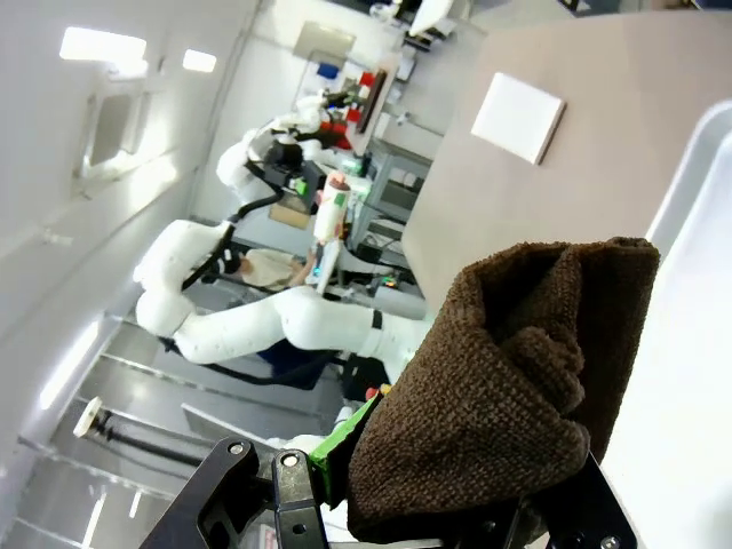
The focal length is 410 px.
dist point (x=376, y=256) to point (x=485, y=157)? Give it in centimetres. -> 176.3 cm.
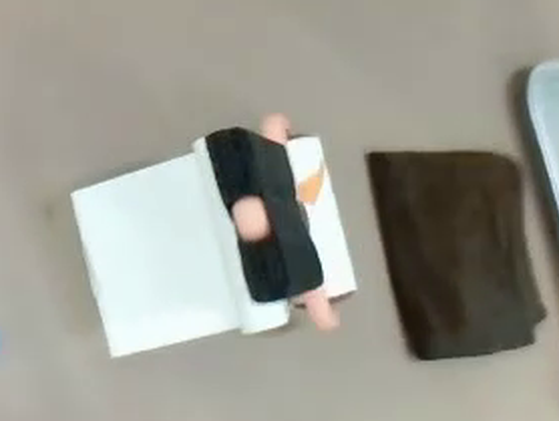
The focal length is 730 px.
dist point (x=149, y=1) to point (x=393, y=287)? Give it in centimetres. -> 27.3 cm.
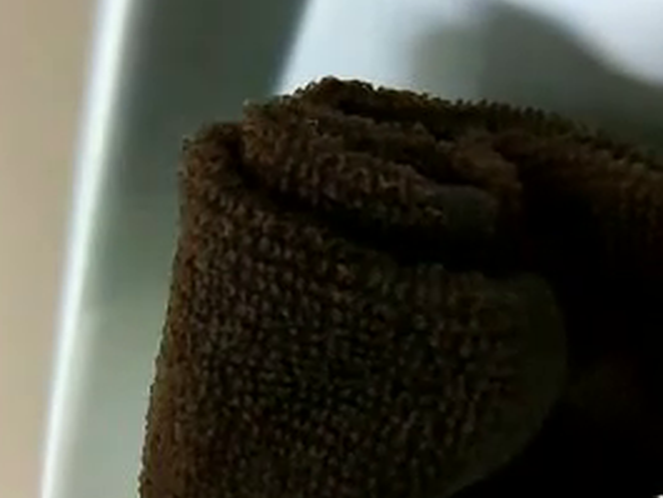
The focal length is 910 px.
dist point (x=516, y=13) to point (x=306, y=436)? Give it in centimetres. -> 5.6 cm.
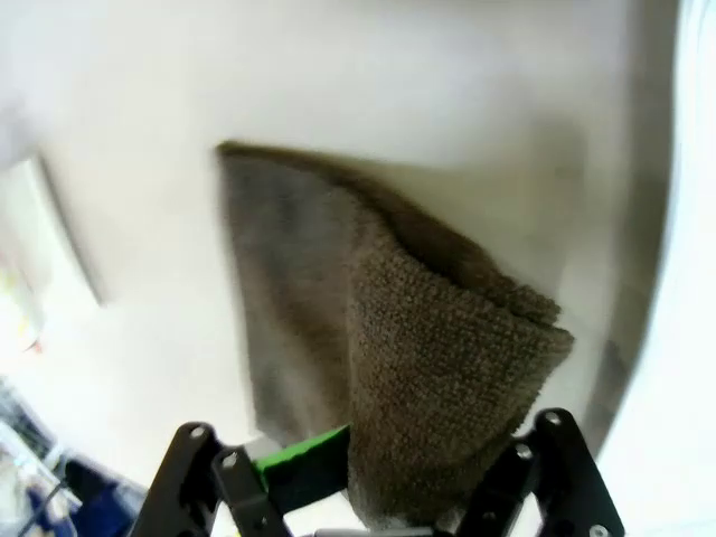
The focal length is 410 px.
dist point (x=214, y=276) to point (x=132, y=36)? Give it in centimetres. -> 11.8 cm.
